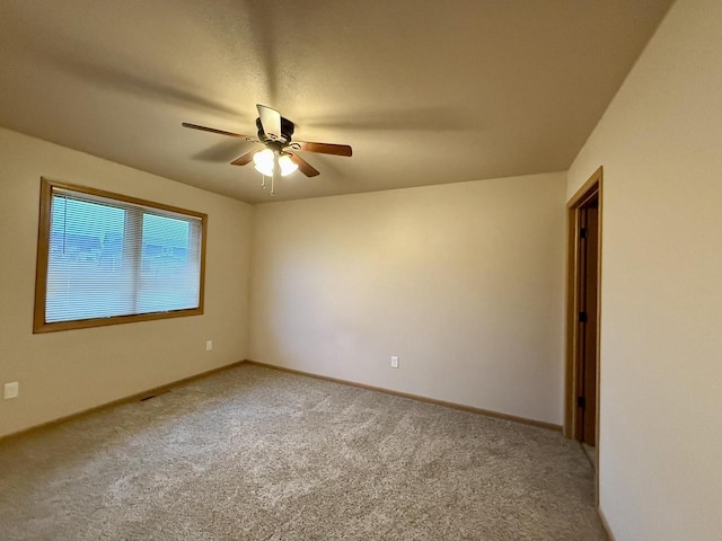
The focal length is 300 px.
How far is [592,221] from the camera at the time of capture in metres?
2.61

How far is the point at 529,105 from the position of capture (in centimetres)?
181

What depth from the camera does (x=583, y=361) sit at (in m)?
2.61

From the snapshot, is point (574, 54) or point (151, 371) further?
point (151, 371)

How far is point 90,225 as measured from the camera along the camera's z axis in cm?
288

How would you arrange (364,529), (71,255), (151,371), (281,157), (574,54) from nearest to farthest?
(574,54) → (364,529) → (281,157) → (71,255) → (151,371)

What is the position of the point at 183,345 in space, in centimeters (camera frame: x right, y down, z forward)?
(-218, 92, 371)

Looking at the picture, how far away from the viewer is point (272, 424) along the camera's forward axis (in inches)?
109

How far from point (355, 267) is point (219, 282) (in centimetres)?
191

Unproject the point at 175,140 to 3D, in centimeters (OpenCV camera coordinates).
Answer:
(-149, -104, 243)

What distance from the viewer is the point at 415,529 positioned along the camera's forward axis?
1658 mm

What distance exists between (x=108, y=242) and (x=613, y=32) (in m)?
4.03

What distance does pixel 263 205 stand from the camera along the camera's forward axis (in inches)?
179

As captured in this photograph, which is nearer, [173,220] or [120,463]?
[120,463]

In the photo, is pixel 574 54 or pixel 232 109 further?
pixel 232 109

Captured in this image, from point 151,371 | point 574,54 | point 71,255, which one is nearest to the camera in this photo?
point 574,54

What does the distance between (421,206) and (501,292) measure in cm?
127

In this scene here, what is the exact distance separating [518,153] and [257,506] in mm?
3123

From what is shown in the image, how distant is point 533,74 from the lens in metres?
1.53

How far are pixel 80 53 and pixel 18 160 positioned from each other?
168 cm

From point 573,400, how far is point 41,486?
395cm

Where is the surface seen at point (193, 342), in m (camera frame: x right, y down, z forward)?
(-2.12, 0.91, 3.83)

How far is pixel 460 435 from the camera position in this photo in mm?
2672
